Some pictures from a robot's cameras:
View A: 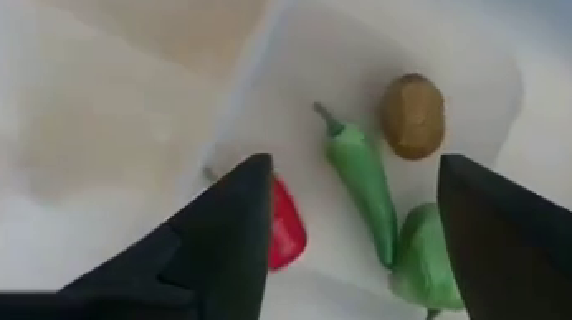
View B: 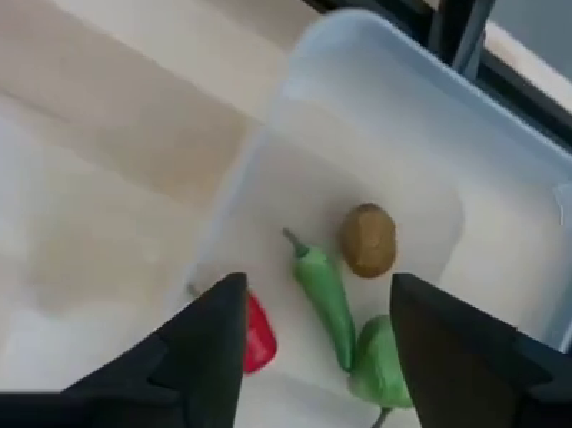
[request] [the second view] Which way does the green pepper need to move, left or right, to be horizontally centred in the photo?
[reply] Left.
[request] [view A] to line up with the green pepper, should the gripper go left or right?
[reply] Right.
